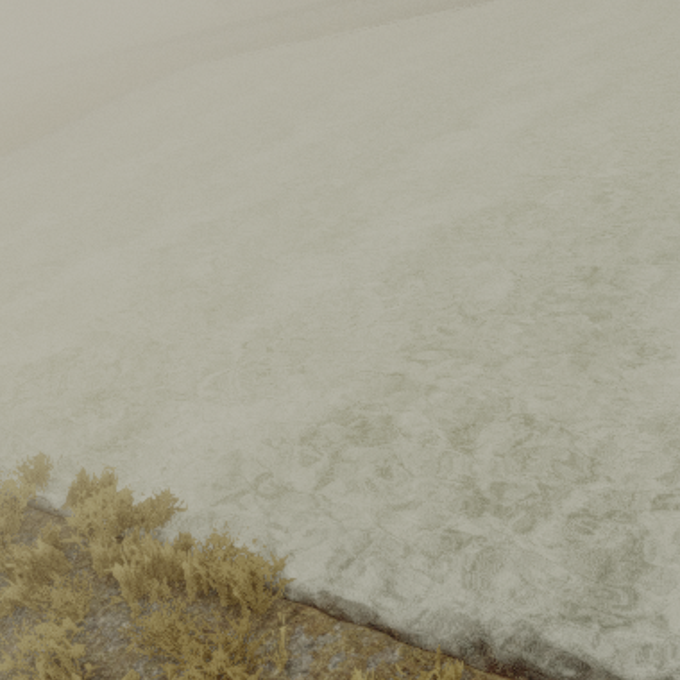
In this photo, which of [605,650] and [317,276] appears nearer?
[605,650]

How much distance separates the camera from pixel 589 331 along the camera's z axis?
6.48 metres

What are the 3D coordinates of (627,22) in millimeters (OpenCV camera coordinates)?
(8821, -9517, 19192)

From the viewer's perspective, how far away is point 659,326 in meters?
6.28

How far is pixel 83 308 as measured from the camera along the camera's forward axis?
10592mm

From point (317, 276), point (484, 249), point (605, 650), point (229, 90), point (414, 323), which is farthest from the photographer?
point (229, 90)

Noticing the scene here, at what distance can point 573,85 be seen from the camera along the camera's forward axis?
587 inches

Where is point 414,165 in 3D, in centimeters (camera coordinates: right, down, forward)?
(156, -351, 1260)

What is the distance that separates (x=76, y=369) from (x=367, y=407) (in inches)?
195

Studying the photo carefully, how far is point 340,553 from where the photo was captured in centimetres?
458

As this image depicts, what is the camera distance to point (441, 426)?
5.74 meters

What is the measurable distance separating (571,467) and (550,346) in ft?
6.18

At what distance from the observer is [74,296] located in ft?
36.7

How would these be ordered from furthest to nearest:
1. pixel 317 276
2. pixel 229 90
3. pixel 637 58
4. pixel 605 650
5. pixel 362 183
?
pixel 229 90
pixel 637 58
pixel 362 183
pixel 317 276
pixel 605 650

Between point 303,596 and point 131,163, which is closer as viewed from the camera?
point 303,596

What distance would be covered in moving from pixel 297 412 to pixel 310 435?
48 centimetres

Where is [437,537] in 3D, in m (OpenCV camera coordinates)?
(0.82, 1.66, 4.56)

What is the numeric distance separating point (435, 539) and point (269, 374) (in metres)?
3.46

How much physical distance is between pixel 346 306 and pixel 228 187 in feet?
24.8

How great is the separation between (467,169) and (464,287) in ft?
15.0

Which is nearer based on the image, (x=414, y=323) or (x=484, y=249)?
(x=414, y=323)

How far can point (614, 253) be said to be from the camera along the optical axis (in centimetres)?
776
